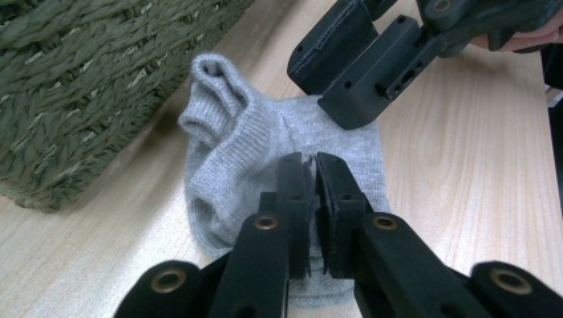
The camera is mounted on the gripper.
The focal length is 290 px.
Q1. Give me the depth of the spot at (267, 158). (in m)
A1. 0.089 m

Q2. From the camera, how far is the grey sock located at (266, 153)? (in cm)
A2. 8.9 cm

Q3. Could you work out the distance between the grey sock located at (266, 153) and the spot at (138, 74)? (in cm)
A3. 5.8 cm

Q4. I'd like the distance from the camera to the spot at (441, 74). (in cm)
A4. 18.4 cm

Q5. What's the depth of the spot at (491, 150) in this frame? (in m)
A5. 0.160 m

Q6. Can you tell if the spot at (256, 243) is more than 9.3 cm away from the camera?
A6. nope

